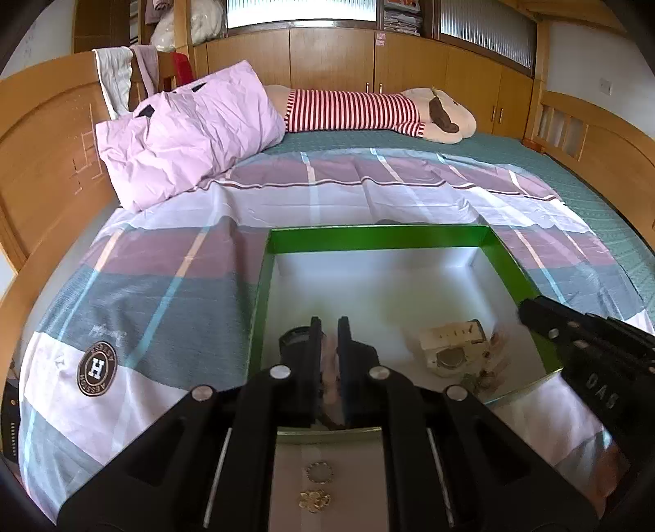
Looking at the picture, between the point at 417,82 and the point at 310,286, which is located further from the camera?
the point at 417,82

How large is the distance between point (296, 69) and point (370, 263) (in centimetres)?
105.3

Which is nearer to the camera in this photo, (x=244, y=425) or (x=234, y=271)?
(x=244, y=425)

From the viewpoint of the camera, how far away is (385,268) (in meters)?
0.314

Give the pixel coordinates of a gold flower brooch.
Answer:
(315, 500)

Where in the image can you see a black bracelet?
(295, 339)

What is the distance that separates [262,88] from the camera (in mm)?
613

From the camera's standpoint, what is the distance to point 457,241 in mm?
291

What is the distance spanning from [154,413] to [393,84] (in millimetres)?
1353

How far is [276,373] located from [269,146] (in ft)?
2.449

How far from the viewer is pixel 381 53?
0.849 m

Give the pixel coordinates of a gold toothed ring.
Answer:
(319,472)

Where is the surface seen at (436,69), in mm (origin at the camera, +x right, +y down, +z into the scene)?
(537, -943, 892)

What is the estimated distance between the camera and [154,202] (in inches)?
17.95

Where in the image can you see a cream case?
[450,348]

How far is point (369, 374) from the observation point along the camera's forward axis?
0.078 meters

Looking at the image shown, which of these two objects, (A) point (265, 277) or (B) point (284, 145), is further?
(B) point (284, 145)

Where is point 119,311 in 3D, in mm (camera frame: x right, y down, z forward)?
(-295, 72, 262)

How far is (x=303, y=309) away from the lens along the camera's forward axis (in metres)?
0.279

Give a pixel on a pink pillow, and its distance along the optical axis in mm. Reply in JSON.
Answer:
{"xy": [184, 131], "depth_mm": 460}

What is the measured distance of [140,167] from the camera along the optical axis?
1.433ft

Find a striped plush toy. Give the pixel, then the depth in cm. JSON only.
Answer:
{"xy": [368, 110], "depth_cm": 83.2}

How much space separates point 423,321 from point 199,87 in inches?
31.47
